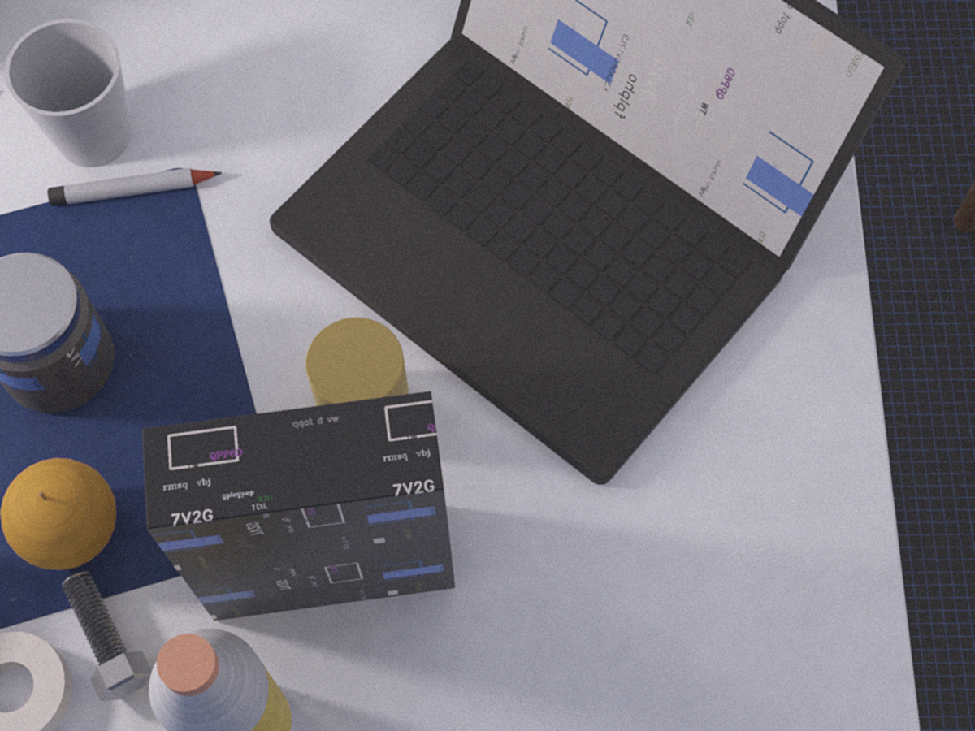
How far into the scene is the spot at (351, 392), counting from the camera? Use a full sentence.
Looking through the camera, the spot at (351, 392) is about 38.0 in away.
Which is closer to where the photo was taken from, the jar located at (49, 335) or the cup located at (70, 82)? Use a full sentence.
Looking at the jar located at (49, 335) and the cup located at (70, 82), what sits nearer the lens is the jar.
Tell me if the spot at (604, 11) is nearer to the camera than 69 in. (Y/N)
Y.
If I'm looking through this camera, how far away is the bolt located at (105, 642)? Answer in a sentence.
The distance between the camera and the bolt located at (105, 642) comes out to 38.1 in.
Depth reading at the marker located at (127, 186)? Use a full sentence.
From where the picture was taken, the marker located at (127, 186) is about 43.6 in away.
